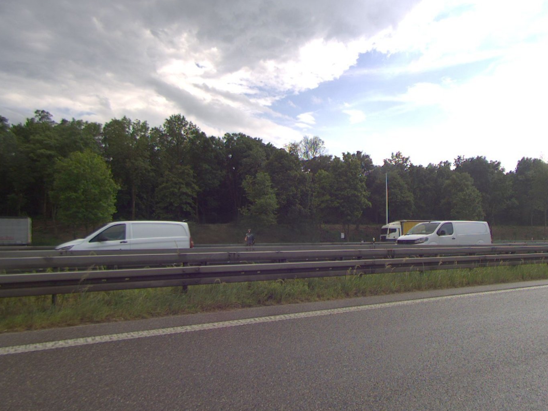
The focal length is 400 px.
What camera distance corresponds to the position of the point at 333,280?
843 centimetres

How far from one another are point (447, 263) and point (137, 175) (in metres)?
62.5

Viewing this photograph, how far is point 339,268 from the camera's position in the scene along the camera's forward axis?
8383 millimetres

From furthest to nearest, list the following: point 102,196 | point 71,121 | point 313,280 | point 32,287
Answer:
point 71,121
point 102,196
point 313,280
point 32,287

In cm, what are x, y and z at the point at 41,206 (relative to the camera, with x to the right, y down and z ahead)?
(-3878, 31, 6981)

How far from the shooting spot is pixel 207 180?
223ft

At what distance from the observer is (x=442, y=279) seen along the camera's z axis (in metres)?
9.31

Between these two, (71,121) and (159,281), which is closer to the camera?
(159,281)

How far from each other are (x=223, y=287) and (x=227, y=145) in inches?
2606

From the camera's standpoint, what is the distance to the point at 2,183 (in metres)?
83.3

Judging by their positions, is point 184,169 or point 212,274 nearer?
point 212,274

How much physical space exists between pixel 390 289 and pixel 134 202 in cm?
7426

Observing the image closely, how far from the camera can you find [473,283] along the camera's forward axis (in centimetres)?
958

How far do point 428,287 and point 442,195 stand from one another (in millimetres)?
74492

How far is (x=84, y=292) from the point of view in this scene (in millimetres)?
7637

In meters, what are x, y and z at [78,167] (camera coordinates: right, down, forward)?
(-15.73, -2.94, 33.58)

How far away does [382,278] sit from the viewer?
865cm

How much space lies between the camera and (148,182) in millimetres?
78280

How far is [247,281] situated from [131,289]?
2141mm

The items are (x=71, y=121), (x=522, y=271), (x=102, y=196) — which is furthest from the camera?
(x=71, y=121)

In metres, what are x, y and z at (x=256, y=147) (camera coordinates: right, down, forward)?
(-2.84, -9.67, 70.21)

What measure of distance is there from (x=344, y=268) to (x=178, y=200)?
5636 centimetres

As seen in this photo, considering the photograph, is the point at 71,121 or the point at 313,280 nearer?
the point at 313,280
